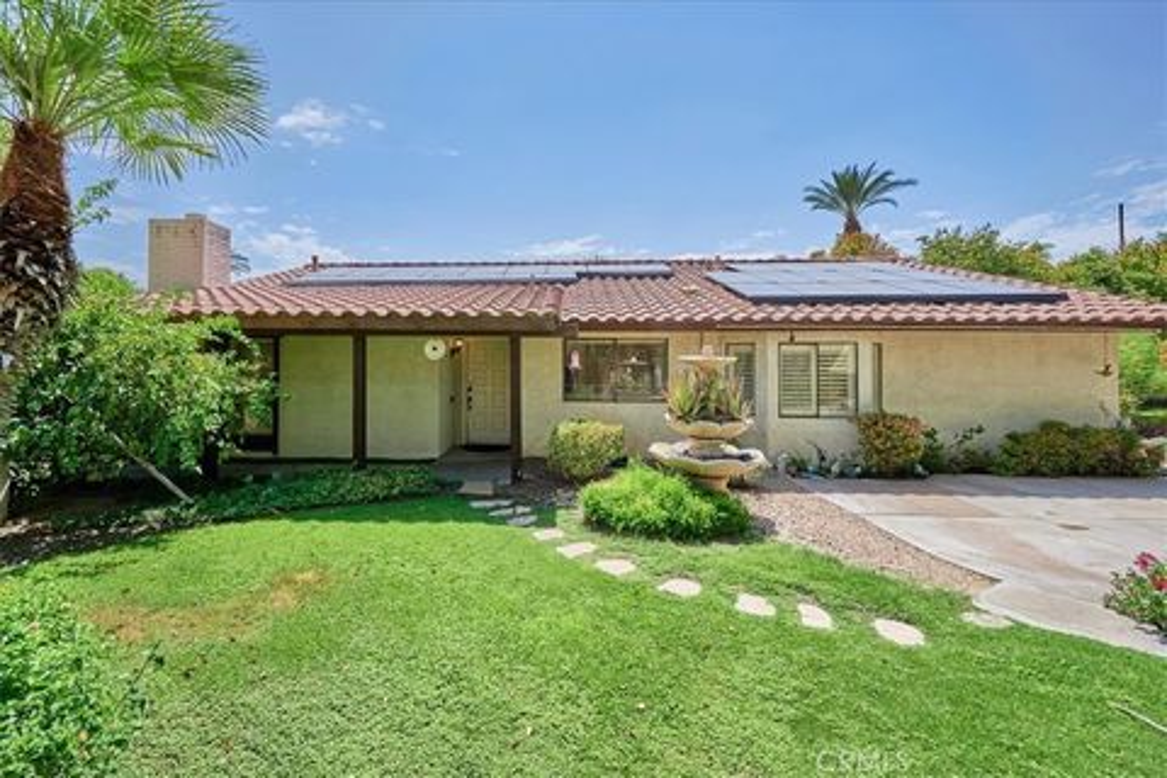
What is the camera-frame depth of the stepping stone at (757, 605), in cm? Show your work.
Edges: (735, 601), (775, 609)
Actual size across the line of sight ≈ 34.3 cm
Size in the image = √((775 - 735)² + (609 - 601)²) = 41 px
Focal length ≈ 570 px
Distance = focal length × actual size / size in the image = 570 × 34.3 / 41 = 476.9 cm
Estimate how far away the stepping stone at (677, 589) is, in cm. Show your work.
Edges: (658, 584), (699, 593)
Actual size across the line of sight ≈ 37.5 cm
Size in the image = √((699 - 658)² + (593 - 584)²) = 42 px
Distance = focal length × actual size / size in the image = 570 × 37.5 / 42 = 508.9 cm
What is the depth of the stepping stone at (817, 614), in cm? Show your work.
Edges: (797, 612), (832, 620)
Actual size across the line of sight ≈ 29.0 cm
Size in the image = √((832 - 797)² + (620 - 612)²) = 36 px
Distance = focal length × actual size / size in the image = 570 × 29.0 / 36 = 459.2 cm
